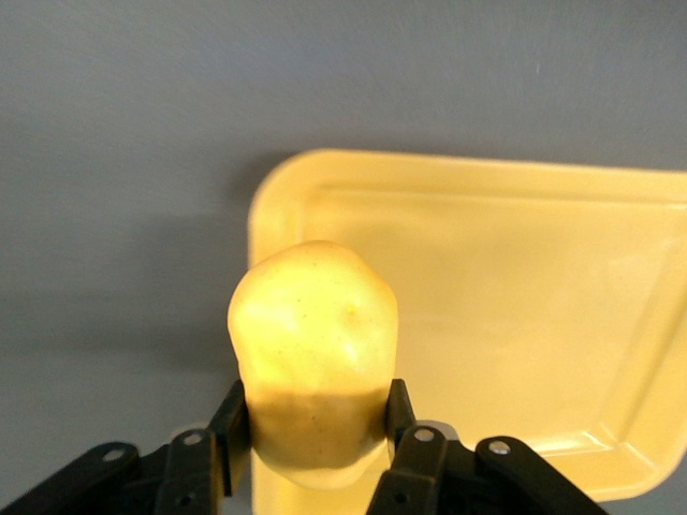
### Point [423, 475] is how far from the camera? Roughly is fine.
0.09 metres

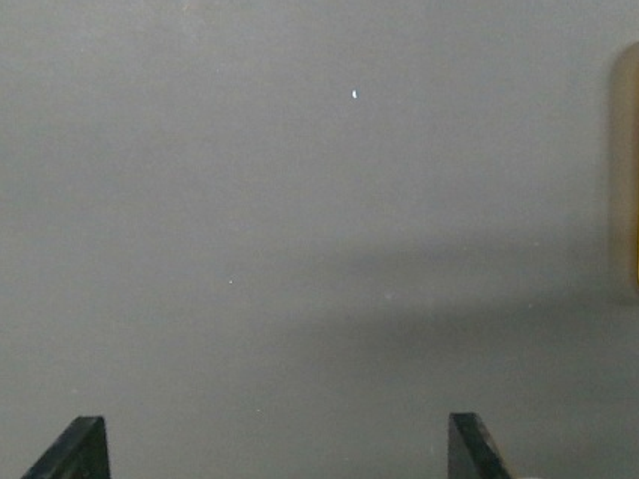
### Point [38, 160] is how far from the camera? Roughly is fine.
0.56 metres

